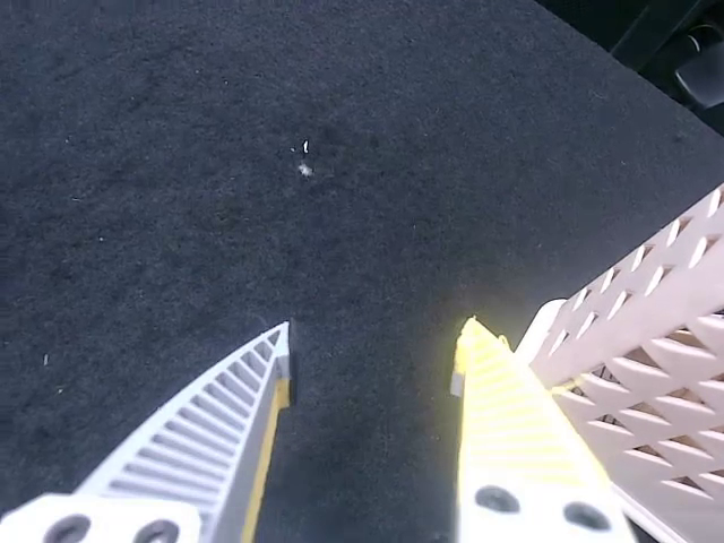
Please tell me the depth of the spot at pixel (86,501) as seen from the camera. Approximately 7.4cm
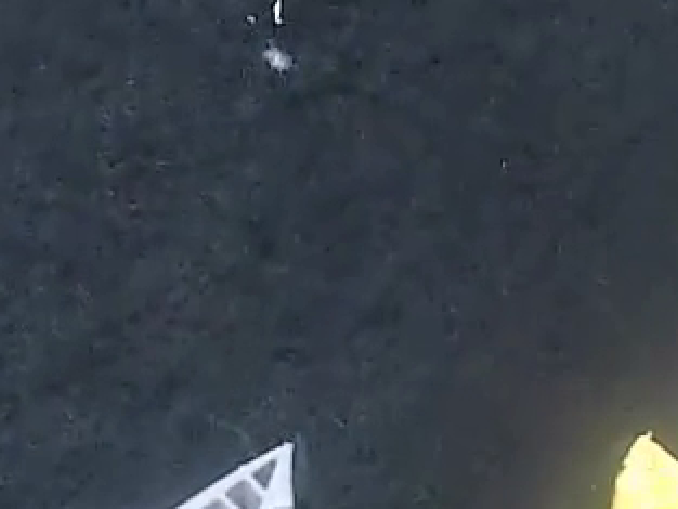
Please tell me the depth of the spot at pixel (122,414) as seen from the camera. Approximately 18.0cm
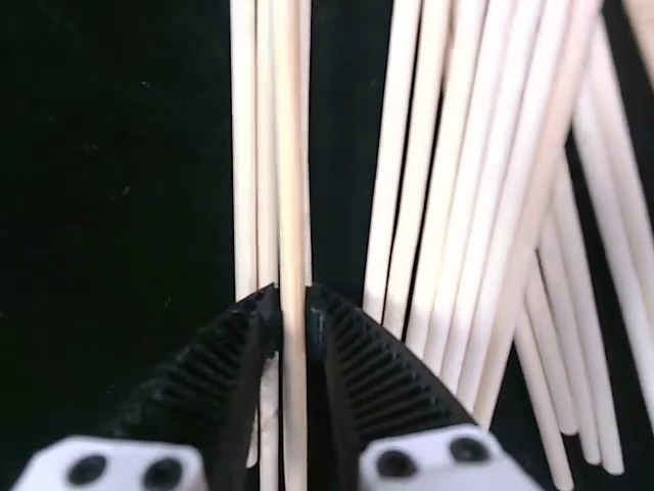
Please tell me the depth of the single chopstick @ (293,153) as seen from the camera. Approximately 11.6cm
